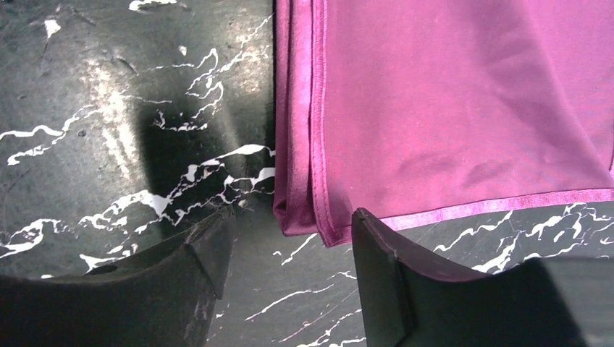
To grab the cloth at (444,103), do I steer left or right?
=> right
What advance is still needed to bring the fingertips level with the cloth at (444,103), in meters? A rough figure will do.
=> 0.06
